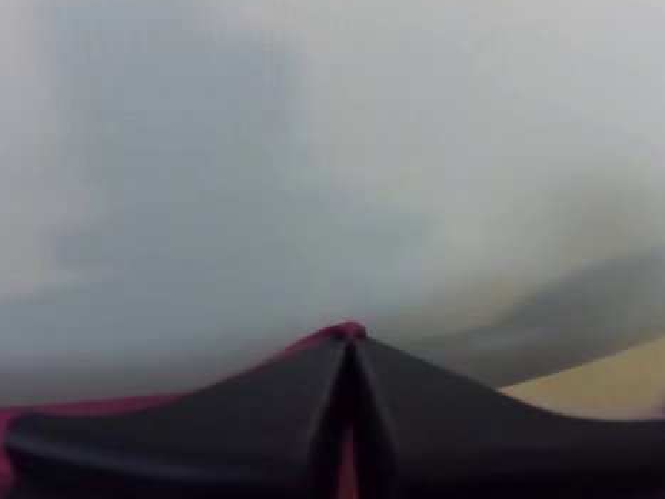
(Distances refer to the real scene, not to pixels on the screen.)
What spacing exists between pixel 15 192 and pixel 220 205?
85 mm

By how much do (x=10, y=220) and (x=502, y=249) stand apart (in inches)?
9.52

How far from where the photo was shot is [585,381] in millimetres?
245

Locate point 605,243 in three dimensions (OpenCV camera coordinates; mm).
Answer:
(179, -2, 288)

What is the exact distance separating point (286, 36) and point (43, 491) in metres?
0.15

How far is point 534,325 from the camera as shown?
0.33 metres

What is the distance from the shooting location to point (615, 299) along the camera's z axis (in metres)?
0.34

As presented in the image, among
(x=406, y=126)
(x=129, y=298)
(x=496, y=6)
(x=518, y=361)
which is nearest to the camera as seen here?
(x=496, y=6)

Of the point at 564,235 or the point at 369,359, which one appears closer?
the point at 369,359

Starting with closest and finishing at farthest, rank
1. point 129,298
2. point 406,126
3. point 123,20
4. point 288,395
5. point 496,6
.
point 288,395 → point 123,20 → point 496,6 → point 406,126 → point 129,298

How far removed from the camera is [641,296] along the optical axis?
1.174 ft

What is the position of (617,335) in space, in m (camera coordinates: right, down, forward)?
(0.258, 0.082, 0.390)

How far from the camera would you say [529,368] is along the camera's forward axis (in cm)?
36.7

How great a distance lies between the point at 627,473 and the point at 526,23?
0.18 meters

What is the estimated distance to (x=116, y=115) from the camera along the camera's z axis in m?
0.15

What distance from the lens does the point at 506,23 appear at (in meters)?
0.17

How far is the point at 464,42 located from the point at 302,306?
14.5 centimetres

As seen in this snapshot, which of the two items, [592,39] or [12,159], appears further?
[592,39]

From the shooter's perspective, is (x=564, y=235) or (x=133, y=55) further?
(x=564, y=235)

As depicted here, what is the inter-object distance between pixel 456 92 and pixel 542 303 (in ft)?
0.61

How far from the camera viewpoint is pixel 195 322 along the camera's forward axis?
0.23 meters

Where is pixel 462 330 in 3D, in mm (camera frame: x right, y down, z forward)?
(82, 52, 300)

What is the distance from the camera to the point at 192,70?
0.15 meters
